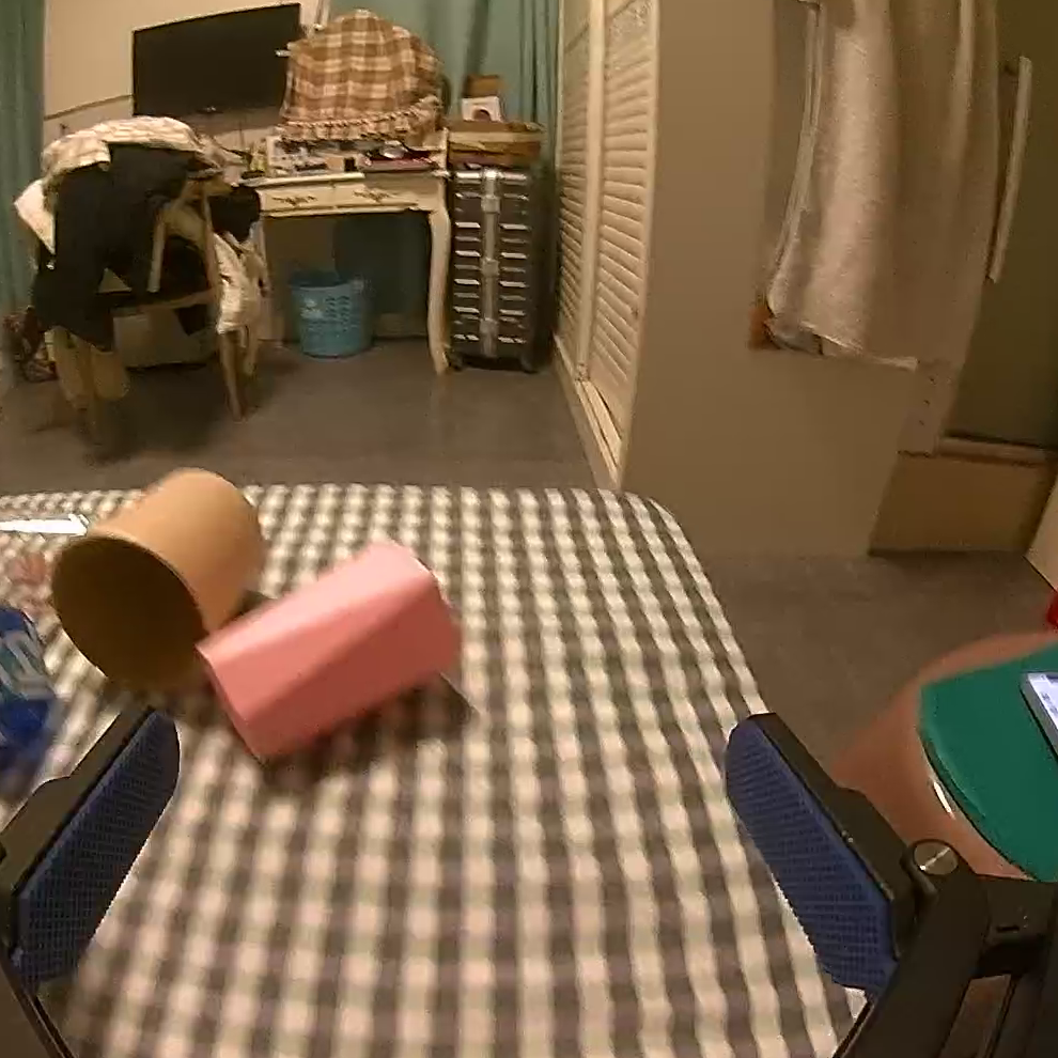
Prompt: which direction does the pink box at 369,632 have to move sideways to be centered in the pic?
Response: Right.

Prompt: Does the pink box at 369,632 come in wider than 0.1 m? (yes/no)
Response: No.

Prompt: quick one: does the pink box at 369,632 move right or left to get to the brown paper cup at 113,607?
Response: Left.

